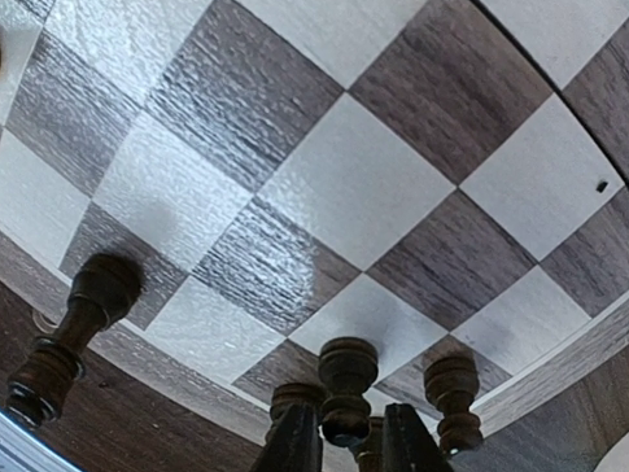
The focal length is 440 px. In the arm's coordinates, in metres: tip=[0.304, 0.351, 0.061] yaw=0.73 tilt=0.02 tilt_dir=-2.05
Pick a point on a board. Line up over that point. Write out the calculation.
Board: at (349, 193)
Going straight down, the gripper lands at: (349, 425)
Gap right in the picture: about 0.000 m
Gap up in the picture: about 0.050 m
Picture right, in the arm's axes = (cos(yaw), sin(yaw)) = (cos(0.73), sin(0.73)) = (0.745, 0.667)
Picture up, in the arm's axes = (-sin(yaw), cos(yaw)) = (-0.667, 0.745)
Move = gap right * picture right + gap up * picture up = 0.000 * (0.745, 0.667) + 0.050 * (-0.667, 0.745) = (-0.033, 0.037) m
Goal = tip + move = (0.304, 0.351) + (-0.033, 0.037) = (0.271, 0.388) m
Distance to move = sqrt((-0.033)^2 + 0.037^2) = 0.050 m
Lined up before the move (within 0.02 m)? 0.050 >= 0.02, so no
